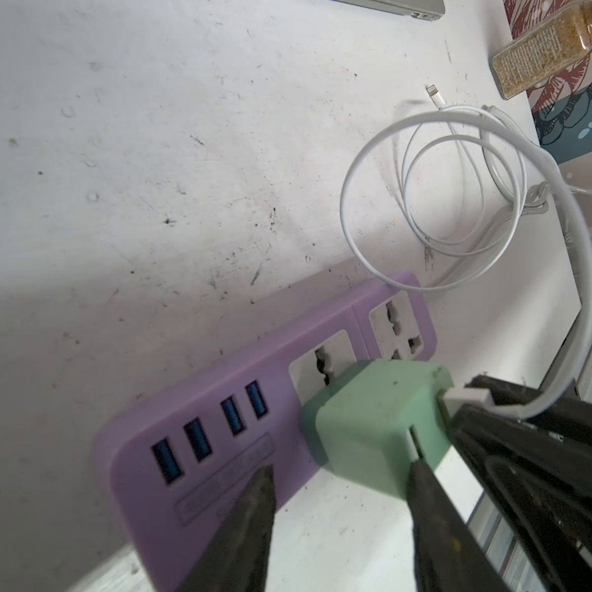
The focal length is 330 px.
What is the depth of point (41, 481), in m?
0.100
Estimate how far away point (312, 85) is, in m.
0.197
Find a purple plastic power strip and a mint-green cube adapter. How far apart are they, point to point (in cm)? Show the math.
Purple plastic power strip: pixel (173, 514), depth ≈ 9.5 cm
Mint-green cube adapter: pixel (370, 422), depth ≈ 10.2 cm
Gap across the image ≈ 6.1 cm
Depth gap = 10.2 − 9.5 = 0.7 cm
Distance = √(gap across the image² + depth gap²) = √(6.1² + 0.7²) = 6.1 cm
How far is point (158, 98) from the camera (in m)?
0.138
